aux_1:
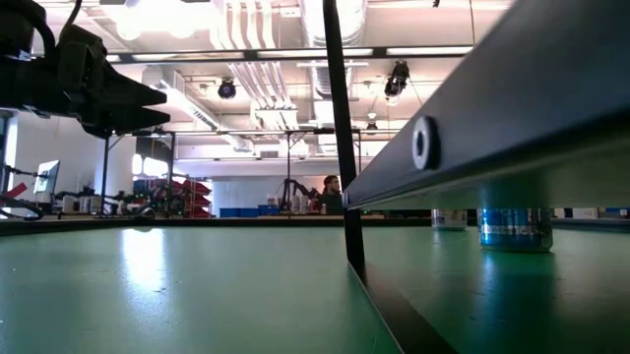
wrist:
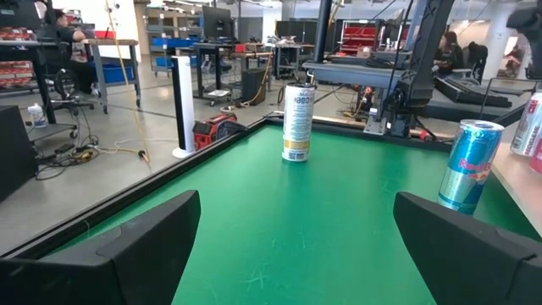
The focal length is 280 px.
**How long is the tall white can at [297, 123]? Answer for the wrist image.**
155 mm

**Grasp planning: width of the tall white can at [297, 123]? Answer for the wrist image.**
53 mm

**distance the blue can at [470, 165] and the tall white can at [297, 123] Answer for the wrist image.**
287 mm

